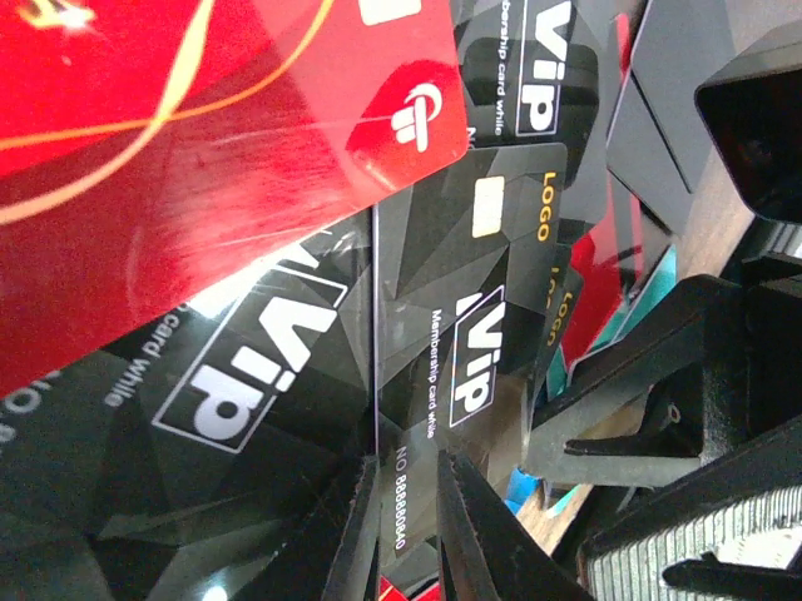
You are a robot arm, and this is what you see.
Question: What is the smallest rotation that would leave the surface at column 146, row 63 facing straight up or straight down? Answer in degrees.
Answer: Approx. 3°

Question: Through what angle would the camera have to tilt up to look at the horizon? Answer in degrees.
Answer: Approx. 42°

